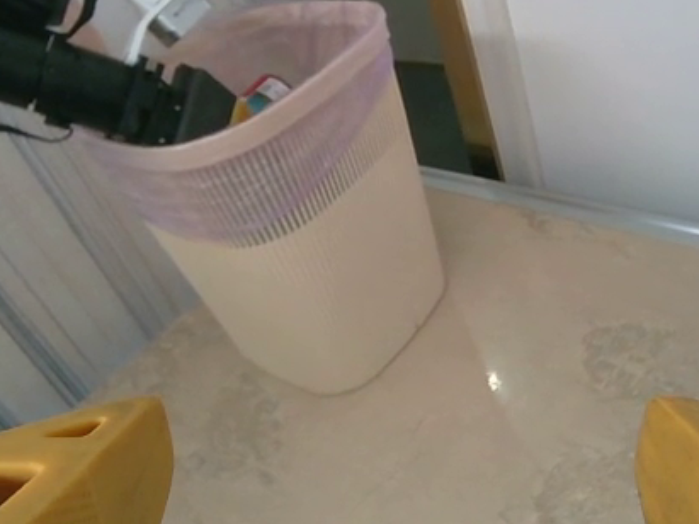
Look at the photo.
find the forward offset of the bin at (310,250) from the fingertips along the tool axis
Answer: 38.5 cm
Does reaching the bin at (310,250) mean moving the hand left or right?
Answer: left
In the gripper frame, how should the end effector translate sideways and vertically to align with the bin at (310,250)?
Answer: 7.6 cm left, 21.4 cm down
